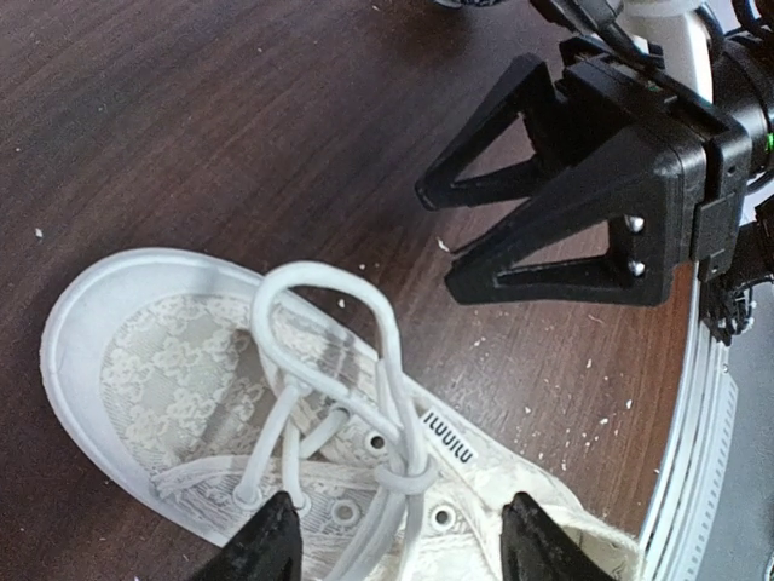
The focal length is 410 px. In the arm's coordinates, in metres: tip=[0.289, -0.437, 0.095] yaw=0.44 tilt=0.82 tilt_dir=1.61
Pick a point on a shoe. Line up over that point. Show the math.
Shoe: pixel (184, 360)
Spot straight below the gripper: (368, 498)
Offset right in the image ≈ -0.059 m
Offset up in the image ≈ 0.039 m
Image right, in the arm's axes = (cos(yaw), sin(yaw)) = (cos(0.44), sin(0.44)) = (0.905, 0.426)
Image up, in the arm's axes = (-sin(yaw), cos(yaw)) = (-0.426, 0.905)
Move = offset right * image right + offset up * image up = -0.059 * (0.905, 0.426) + 0.039 * (-0.426, 0.905) = (-0.070, 0.010) m
Target = tip + move = (0.289, -0.437) + (-0.070, 0.010) = (0.219, -0.427) m
Length of the move = sqrt((-0.070)^2 + 0.010^2) = 0.071 m
Lined up before moving (within 0.02 m)? 0.071 >= 0.02, so no
